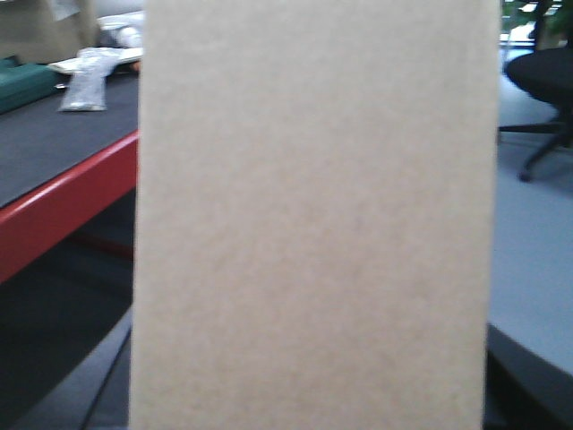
[INFO] depth to the surface at (264, 353): 6.8 centimeters.
[INFO] depth to the tan cardboard box seen at (313, 216): 6.8 centimeters.
[INFO] depth to the surface at (286, 121): 6.8 centimeters.
[INFO] depth to the surface at (258, 38): 6.6 centimeters.
[INFO] depth to the surface at (164, 336): 6.8 centimeters.
[INFO] depth to the surface at (184, 238): 6.8 centimeters.
[INFO] the surface at (389, 31) z distance from camera: 6.6 centimeters.
[INFO] lens-to-surface at (440, 137) distance: 6.7 centimeters.
